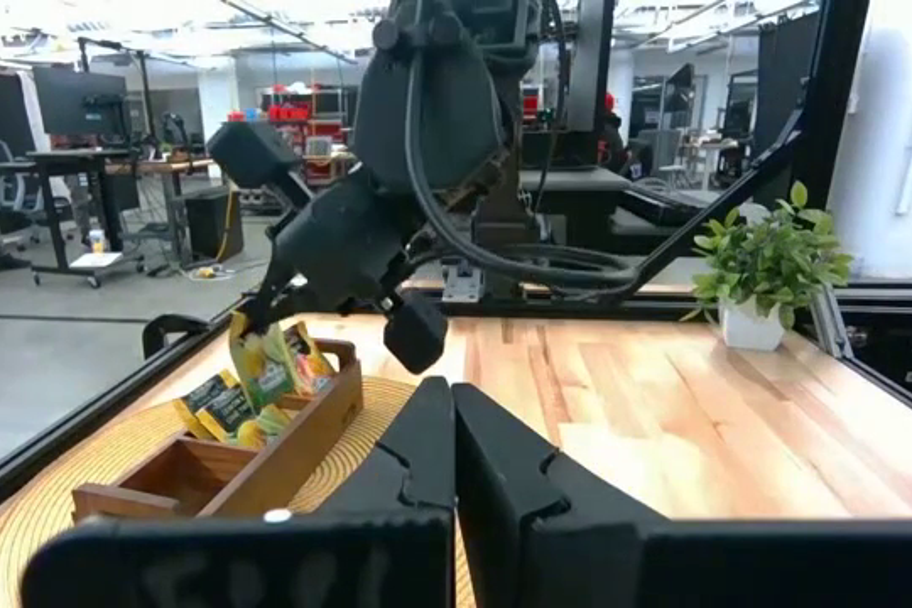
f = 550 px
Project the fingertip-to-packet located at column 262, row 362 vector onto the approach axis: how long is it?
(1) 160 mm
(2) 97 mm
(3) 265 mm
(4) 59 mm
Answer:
3
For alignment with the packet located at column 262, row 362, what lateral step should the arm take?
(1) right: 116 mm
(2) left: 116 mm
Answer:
2
